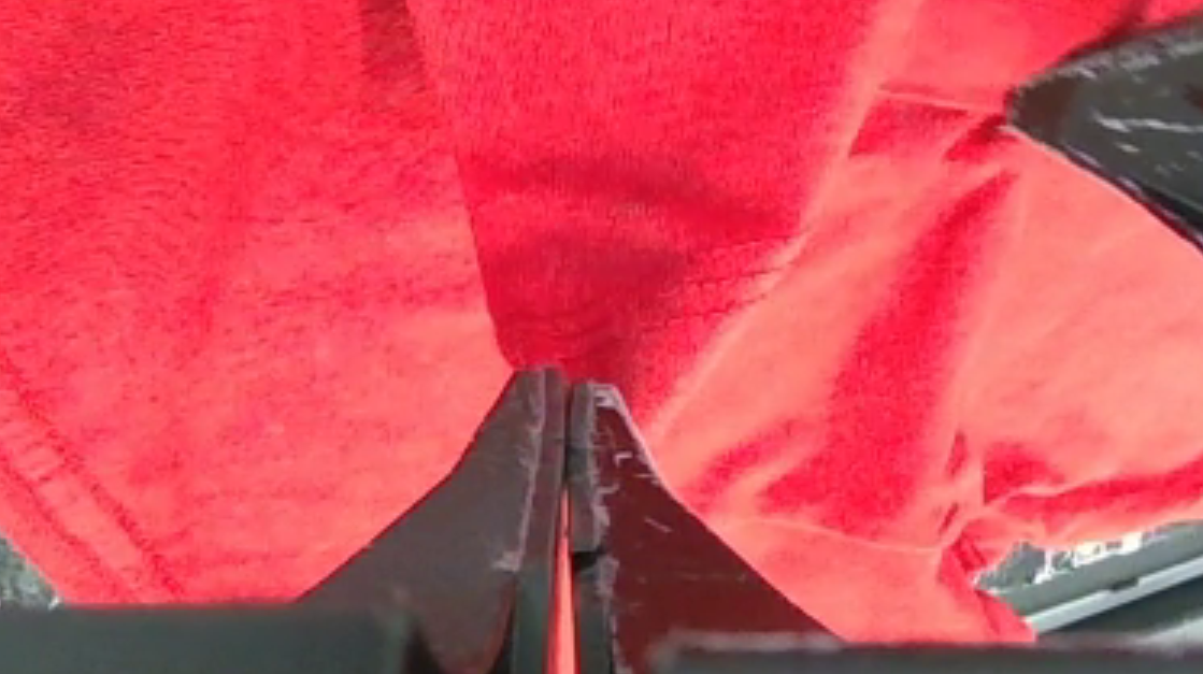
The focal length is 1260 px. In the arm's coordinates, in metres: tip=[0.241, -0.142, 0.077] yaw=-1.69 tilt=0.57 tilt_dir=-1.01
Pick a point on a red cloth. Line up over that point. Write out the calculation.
Red cloth: pixel (614, 40)
Going straight down, the gripper lands at: (483, 295)
Gap right in the image: about 0.021 m
Gap up in the image: about 0.031 m
Image right, in the arm's axes = (cos(yaw), sin(yaw)) = (cos(-1.69), sin(-1.69)) = (-0.119, -0.993)
Image up, in the arm's axes = (-sin(yaw), cos(yaw)) = (0.993, -0.119)
Move = gap right * image right + gap up * image up = 0.021 * (-0.119, -0.993) + 0.031 * (0.993, -0.119) = (0.028, -0.025) m
Target = tip + move = (0.241, -0.142) + (0.028, -0.025) = (0.269, -0.167) m
Distance to move = sqrt(0.028^2 + (-0.025)^2) = 0.038 m
Lined up to begin with (within 0.02 m)? 0.038 >= 0.02, so no
